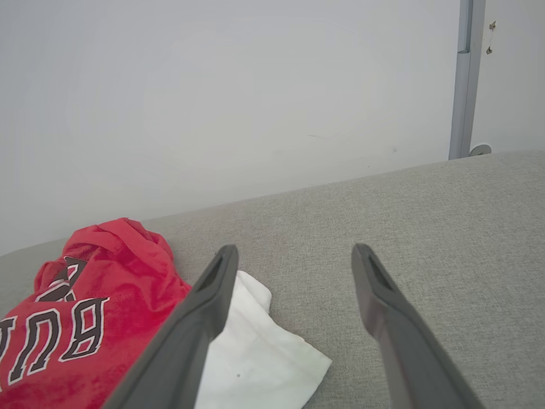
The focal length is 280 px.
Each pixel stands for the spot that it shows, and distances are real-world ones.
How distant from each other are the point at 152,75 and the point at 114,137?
14.7cm

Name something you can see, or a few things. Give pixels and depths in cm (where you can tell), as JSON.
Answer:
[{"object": "metal post", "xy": [464, 79], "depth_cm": 51.2}, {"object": "pale wall", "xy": [209, 103], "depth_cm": 50.6}, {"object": "garment", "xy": [67, 318]}]

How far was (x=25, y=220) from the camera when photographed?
0.664 meters

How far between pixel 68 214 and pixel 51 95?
26.7cm

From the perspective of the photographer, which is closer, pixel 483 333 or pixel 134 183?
pixel 483 333

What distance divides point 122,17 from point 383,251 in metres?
0.506

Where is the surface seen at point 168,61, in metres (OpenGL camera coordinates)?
(-0.171, 0.237, -0.470)

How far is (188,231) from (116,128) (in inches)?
11.12

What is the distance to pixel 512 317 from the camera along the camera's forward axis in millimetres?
193

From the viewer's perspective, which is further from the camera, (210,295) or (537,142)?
(537,142)

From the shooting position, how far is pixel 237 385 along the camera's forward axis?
0.196 meters

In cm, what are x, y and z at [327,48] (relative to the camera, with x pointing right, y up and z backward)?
(8.9, 25.4, -45.1)

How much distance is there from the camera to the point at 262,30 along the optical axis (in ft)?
1.450

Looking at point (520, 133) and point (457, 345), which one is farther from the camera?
point (520, 133)

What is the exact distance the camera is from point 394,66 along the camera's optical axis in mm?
460

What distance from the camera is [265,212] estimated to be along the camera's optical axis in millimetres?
387

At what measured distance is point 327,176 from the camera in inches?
22.66

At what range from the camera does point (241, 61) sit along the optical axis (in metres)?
0.467
